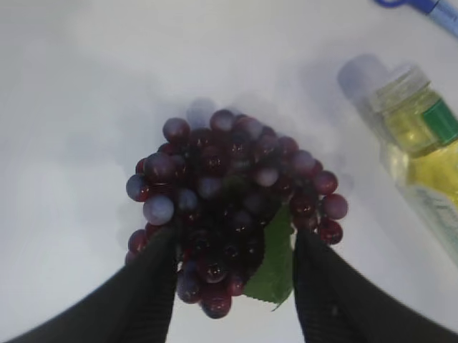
### Reading the photo left to right like a line of English text, do you come to the blue scissors at x=442, y=12 after or before the photo's centre?
After

### Which side, right or left, should the arm veer to avoid clipping the blue scissors at x=442, y=12?
Left

### If a level laser beam moves upward across the image from its bottom, which of the blue scissors at x=442, y=12 or the bottle at x=420, y=142 does it cross first?
The bottle

